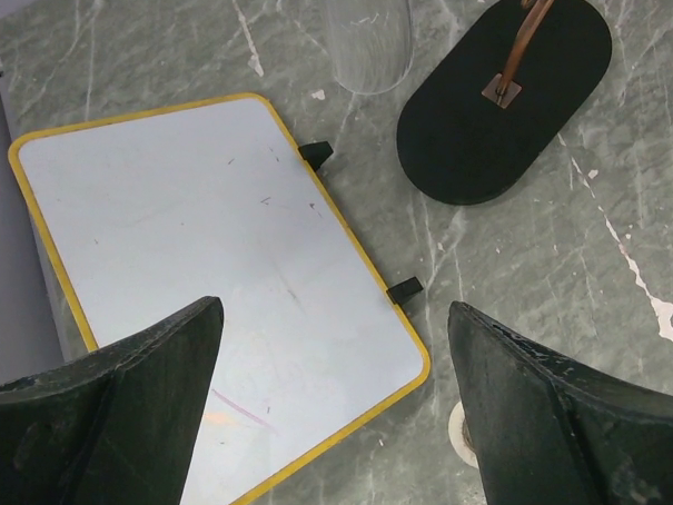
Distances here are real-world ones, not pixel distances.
Query: What's the spatial distance between the spot at (258, 168) and the spot at (16, 214)?
Result: 31.0 cm.
Query: What's the z-distance of the spot at (100, 258) from the camera?
Result: 29.3 cm.
Query: Checking: how far is the spot at (16, 214) from my camera right now?
Result: 48.0 cm.
Query: Can you tell me whether the spot at (276, 106) or the spot at (258, 168) is closer to the camera?
Result: The spot at (258, 168).
